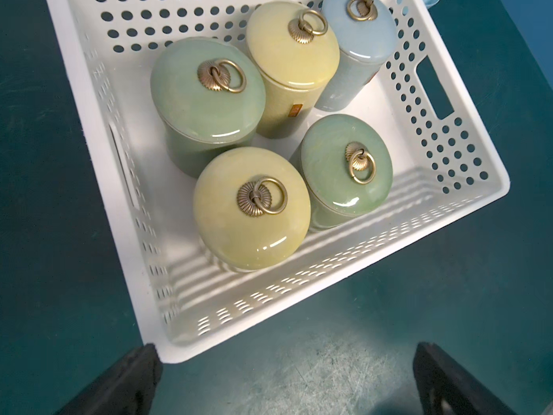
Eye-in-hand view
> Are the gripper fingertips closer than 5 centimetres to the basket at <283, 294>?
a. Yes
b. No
b. No
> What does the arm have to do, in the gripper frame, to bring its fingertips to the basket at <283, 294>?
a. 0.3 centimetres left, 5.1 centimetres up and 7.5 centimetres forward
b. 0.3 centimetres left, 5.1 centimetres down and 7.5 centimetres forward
b. 0.3 centimetres left, 5.1 centimetres down and 7.5 centimetres forward
